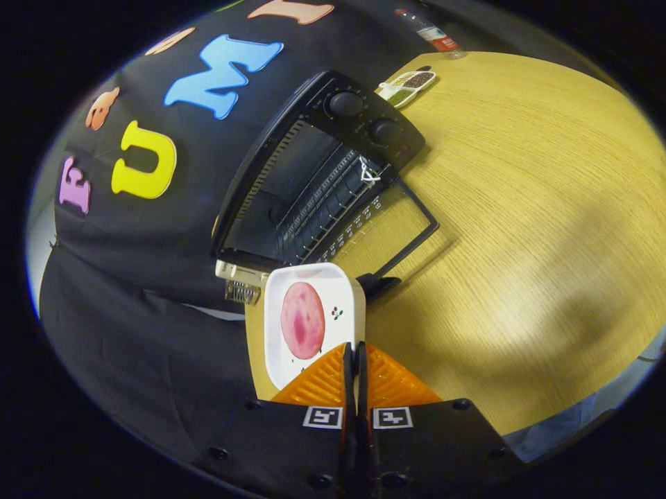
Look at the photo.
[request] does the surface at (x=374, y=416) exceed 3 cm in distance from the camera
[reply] yes
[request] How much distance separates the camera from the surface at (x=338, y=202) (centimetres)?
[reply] roughly 33 cm
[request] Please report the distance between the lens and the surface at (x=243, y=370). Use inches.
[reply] roughly 26 in
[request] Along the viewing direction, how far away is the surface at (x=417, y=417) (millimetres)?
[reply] roughly 53 mm
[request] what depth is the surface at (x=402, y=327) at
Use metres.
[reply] roughly 0.23 m
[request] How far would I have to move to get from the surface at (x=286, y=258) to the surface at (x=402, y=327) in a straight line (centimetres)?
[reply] roughly 25 cm
